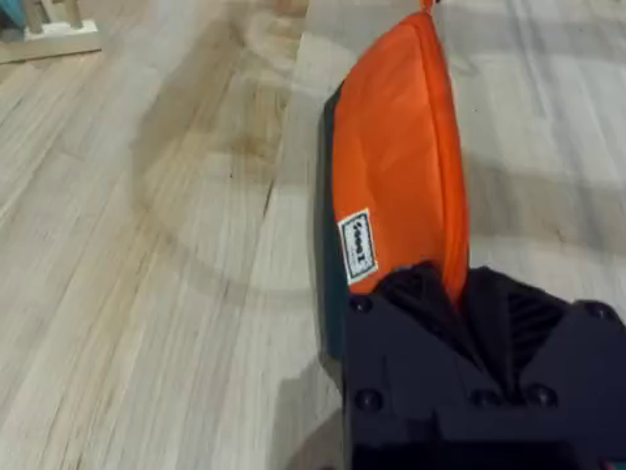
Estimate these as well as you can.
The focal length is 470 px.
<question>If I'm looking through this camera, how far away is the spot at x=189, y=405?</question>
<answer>9.0 inches.</answer>
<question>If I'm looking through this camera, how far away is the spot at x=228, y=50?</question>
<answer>15.4 inches.</answer>
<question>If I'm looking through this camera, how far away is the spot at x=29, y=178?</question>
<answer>11.3 inches.</answer>
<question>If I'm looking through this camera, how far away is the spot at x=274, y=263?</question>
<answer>11.1 inches.</answer>
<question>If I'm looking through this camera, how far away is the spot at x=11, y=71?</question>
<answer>13.2 inches.</answer>
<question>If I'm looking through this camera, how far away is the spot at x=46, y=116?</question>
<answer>12.4 inches.</answer>
